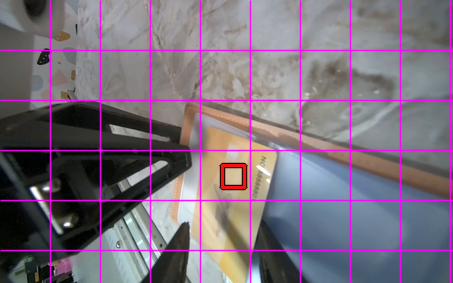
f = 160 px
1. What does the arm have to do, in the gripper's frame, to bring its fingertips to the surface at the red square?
right 0.7 cm, then up 2.4 cm, then forward 1.8 cm
